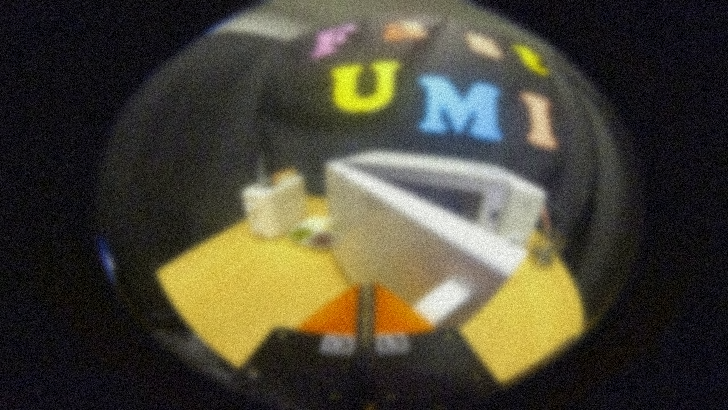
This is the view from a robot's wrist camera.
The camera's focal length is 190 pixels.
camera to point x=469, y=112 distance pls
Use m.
0.556
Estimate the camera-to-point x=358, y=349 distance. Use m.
0.062
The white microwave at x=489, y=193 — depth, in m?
0.268
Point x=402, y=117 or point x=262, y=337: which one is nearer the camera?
point x=262, y=337
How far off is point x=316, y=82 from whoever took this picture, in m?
0.681
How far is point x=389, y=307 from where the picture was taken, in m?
0.105
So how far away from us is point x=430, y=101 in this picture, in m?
0.591
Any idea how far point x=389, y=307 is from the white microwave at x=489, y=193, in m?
0.272
